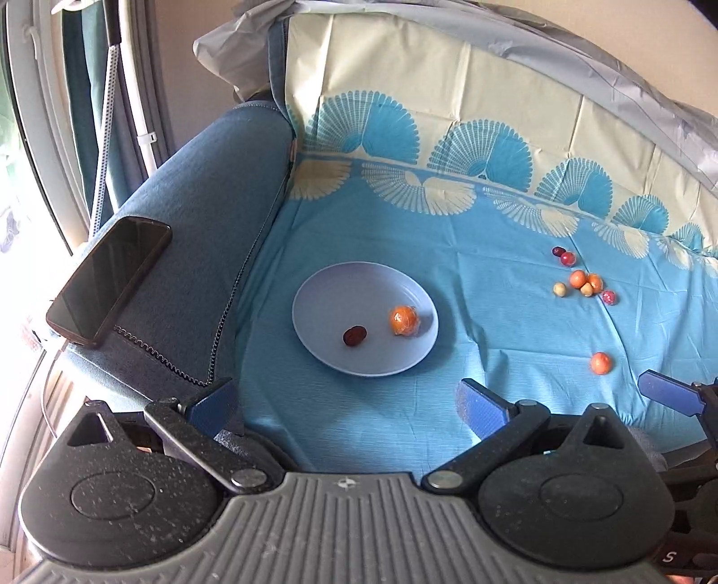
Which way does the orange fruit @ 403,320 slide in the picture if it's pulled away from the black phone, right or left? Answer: Right.
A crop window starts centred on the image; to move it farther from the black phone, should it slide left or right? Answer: Right.
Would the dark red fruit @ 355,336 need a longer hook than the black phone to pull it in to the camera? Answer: Yes.
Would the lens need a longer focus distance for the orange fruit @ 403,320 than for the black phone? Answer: Yes.
